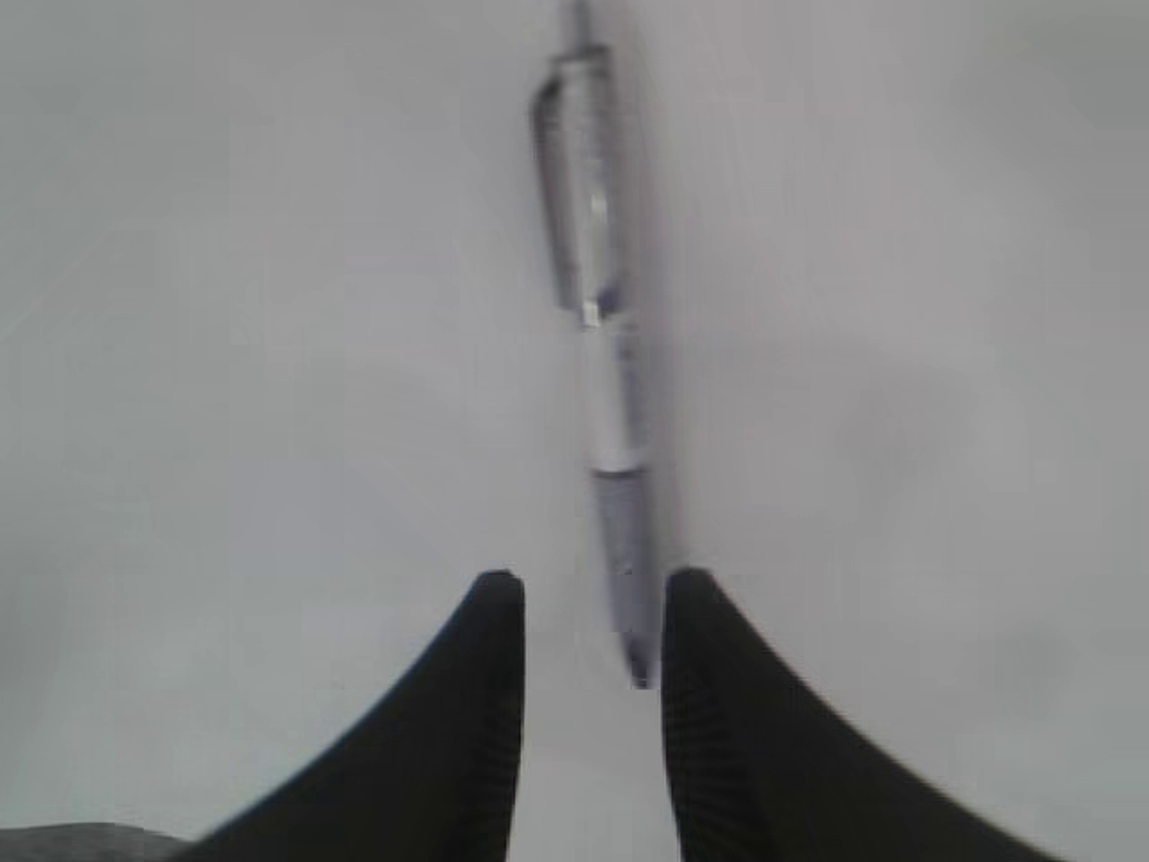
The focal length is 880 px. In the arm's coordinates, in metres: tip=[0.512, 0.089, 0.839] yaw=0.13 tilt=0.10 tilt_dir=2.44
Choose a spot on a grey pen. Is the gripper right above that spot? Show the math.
Grey pen: at (577, 108)
Going straight down, the gripper lands at: (610, 467)
Offset right in the picture: about -0.008 m
Offset up in the picture: about 0.070 m
Picture right, in the arm's axes = (cos(yaw), sin(yaw)) = (cos(0.13), sin(0.13)) = (0.992, 0.130)
Picture up, in the arm's axes = (-sin(yaw), cos(yaw)) = (-0.130, 0.992)
Move = offset right * picture right + offset up * picture up = -0.008 * (0.992, 0.130) + 0.070 * (-0.130, 0.992) = (-0.017, 0.068) m
Goal = tip + move = (0.512, 0.089) + (-0.017, 0.068) = (0.495, 0.157) m
Length of the move = sqrt((-0.017)^2 + 0.068^2) = 0.070 m
Lined up (within 0.02 m)? 0.070 >= 0.02, so no
